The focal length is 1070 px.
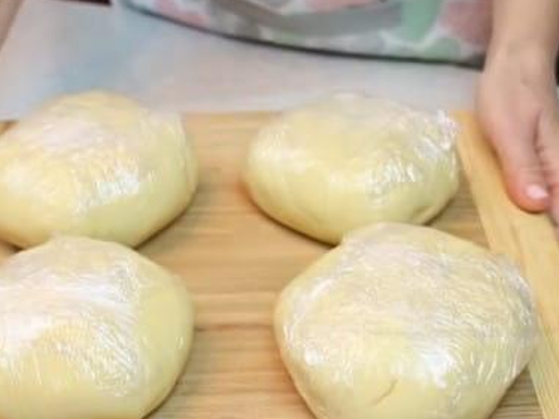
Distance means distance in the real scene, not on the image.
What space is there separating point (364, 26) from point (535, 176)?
39cm

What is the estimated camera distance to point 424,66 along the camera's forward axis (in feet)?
4.08

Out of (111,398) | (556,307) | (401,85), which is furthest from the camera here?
(401,85)

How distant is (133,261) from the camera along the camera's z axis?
76cm

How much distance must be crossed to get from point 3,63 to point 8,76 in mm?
35

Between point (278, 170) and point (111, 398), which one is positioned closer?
point (111, 398)

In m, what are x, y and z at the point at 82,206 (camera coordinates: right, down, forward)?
(-0.15, 0.00, 0.83)

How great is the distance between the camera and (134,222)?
2.78 ft

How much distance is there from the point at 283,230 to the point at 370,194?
85 millimetres

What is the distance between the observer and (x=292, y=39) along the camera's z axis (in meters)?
1.26

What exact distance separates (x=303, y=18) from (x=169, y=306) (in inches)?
23.3

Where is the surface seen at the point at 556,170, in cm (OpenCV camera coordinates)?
(23, -3, 92)

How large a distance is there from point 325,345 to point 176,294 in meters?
0.12

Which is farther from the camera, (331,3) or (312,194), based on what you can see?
(331,3)

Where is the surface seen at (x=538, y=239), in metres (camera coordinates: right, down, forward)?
(0.21, 0.02, 0.87)

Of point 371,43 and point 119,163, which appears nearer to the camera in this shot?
point 119,163

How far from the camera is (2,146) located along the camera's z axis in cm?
88

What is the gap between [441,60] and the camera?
1252 millimetres

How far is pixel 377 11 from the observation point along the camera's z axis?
1.23 m

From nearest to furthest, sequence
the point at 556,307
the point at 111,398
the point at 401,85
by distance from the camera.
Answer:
the point at 111,398, the point at 556,307, the point at 401,85

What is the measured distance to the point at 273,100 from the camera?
1168mm

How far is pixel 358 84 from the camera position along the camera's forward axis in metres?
1.20

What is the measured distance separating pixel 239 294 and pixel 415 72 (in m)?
0.50
